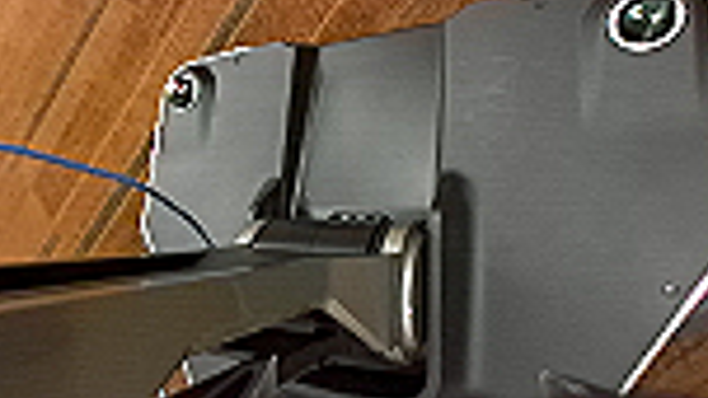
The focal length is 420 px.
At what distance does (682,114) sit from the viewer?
0.363 m

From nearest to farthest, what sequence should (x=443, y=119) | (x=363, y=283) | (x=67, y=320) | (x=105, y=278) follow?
(x=67, y=320)
(x=105, y=278)
(x=363, y=283)
(x=443, y=119)

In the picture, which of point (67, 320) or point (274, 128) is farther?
point (274, 128)

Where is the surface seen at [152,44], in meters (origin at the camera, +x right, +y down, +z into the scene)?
(-0.457, -0.352, 0.954)

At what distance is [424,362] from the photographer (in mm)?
424

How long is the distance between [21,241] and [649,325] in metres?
1.327

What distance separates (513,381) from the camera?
380mm

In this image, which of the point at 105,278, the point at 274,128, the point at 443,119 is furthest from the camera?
the point at 274,128

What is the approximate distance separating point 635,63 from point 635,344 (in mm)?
243

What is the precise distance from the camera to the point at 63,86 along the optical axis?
1.042m

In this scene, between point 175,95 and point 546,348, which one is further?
point 175,95

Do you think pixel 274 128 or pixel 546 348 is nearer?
pixel 546 348

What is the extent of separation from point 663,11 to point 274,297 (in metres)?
0.399

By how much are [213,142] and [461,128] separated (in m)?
0.326

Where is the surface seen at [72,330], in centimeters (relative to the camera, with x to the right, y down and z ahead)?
(-8.9, 4.2, 13.3)

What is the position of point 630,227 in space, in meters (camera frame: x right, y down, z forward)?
(0.237, 0.024, 0.369)

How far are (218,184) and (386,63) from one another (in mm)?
265

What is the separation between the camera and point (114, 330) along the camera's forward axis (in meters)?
0.143

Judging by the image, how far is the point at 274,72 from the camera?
0.542 m

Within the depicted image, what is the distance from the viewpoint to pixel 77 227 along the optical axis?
997 millimetres

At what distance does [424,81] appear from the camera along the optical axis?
497 millimetres

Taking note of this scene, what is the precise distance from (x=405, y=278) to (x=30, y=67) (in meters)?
1.226

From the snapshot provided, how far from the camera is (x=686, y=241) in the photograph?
13.84 inches
